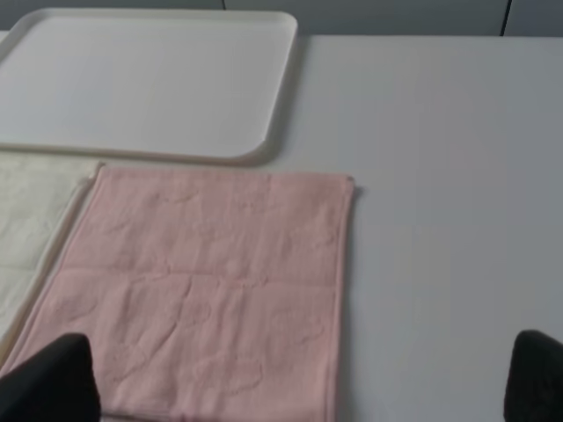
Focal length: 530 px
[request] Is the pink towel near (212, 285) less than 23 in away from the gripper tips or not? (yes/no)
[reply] Yes
